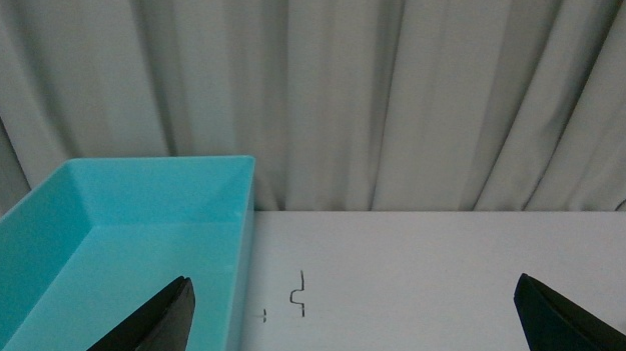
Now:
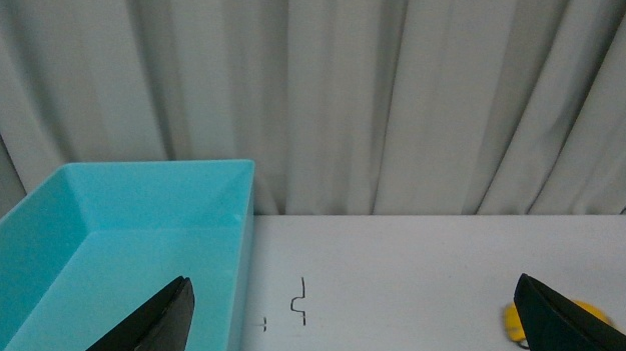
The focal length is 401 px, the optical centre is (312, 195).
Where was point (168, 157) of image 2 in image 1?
[170, 153]
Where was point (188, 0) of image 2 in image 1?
out of view
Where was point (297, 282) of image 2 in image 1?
[297, 275]
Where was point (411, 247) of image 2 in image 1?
[409, 242]
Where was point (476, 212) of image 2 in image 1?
[473, 208]
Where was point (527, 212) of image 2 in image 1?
[523, 208]
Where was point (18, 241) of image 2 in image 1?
[23, 234]
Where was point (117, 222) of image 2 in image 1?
[119, 217]
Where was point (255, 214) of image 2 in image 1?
[256, 210]
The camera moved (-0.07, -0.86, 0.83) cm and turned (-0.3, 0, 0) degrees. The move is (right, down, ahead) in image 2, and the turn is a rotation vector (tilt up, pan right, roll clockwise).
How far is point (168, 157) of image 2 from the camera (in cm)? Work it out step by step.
Match in image 1: (170, 153)
Lens distortion: small
With the camera's turn undone = (170, 153) rotated by (0.3, 0, 0) degrees = (170, 151)
Shift in y = 151 - 157 = -6 px, too small to triangulate
Estimated depth: about 52.0 cm
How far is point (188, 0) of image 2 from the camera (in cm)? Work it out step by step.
Match in image 1: out of view, so can't triangulate
Estimated depth: about 41.6 cm
